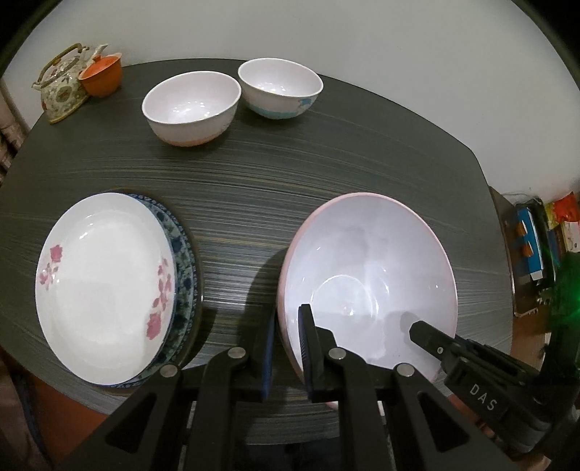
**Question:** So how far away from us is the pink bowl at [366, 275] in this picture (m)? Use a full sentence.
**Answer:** The z-distance from the camera to the pink bowl at [366, 275] is 0.185 m.

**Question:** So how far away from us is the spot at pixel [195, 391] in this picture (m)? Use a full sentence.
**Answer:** The z-distance from the camera to the spot at pixel [195, 391] is 0.062 m.

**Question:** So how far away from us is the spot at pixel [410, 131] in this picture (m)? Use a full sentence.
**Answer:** The z-distance from the camera to the spot at pixel [410, 131] is 0.336 m.

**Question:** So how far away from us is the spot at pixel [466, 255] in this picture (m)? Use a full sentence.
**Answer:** The z-distance from the camera to the spot at pixel [466, 255] is 0.275 m.

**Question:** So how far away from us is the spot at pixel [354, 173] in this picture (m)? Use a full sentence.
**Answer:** The z-distance from the camera to the spot at pixel [354, 173] is 0.259 m.

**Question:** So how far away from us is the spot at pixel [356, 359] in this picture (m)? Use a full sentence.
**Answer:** The z-distance from the camera to the spot at pixel [356, 359] is 0.072 m.

